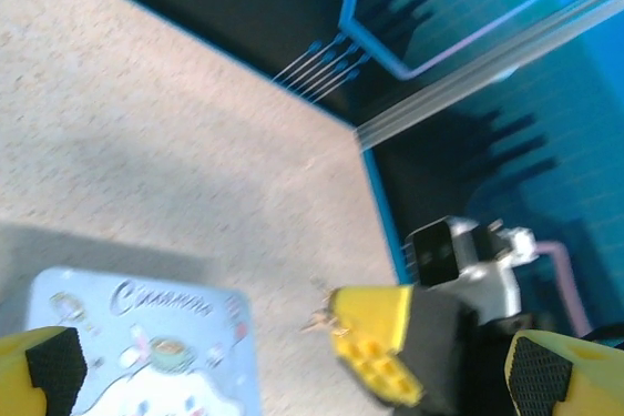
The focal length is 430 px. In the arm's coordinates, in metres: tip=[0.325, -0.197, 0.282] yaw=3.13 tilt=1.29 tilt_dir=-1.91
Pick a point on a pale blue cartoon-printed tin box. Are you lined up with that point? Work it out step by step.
Pale blue cartoon-printed tin box: pixel (169, 392)
Spot straight below the gripper: below the picture
Error right in the picture ≈ 0.100 m
Error up in the picture ≈ 0.040 m
Picture right, in the arm's axes = (cos(yaw), sin(yaw)) = (cos(3.13), sin(3.13)) = (-1.000, 0.012)
Picture up, in the arm's axes = (-sin(yaw), cos(yaw)) = (-0.012, -1.000)
Move = error right × picture right + error up × picture up = 0.100 × (-1.000, 0.012) + 0.040 × (-0.012, -1.000) = (-0.100, -0.039) m
Goal = tip + move = (0.325, -0.197) + (-0.100, -0.039) = (0.225, -0.236) m
Length of the move = √((-0.100)² + (-0.039)²) = 0.107 m
Lined up (within 0.02 m)? 0.107 ≥ 0.02, so no
